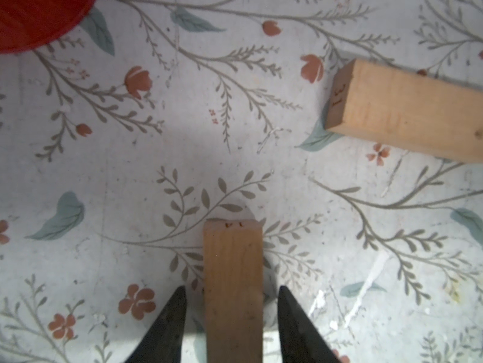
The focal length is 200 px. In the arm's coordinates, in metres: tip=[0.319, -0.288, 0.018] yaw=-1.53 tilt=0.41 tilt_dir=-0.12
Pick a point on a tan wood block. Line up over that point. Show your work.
Tan wood block: pixel (232, 251)
Where the gripper would land: (229, 300)
Gap right in the picture ≈ 0.001 m
Gap up in the picture ≈ 0.025 m
Picture right, in the arm's axes = (cos(yaw), sin(yaw)) = (cos(-1.53), sin(-1.53)) = (0.041, -0.999)
Picture up, in the arm's axes = (-sin(yaw), cos(yaw)) = (0.999, 0.041)
Move = gap right × picture right + gap up × picture up = 0.001 × (0.041, -0.999) + 0.025 × (0.999, 0.041) = (0.025, 0.000) m
New position = tip + move = (0.319, -0.288) + (0.025, 0.000) = (0.344, -0.288) m
Distance to move = √(0.025² + 0.000²) = 0.025 m
Lined up to begin with (within 0.02 m)? 0.025 ≥ 0.02, so no
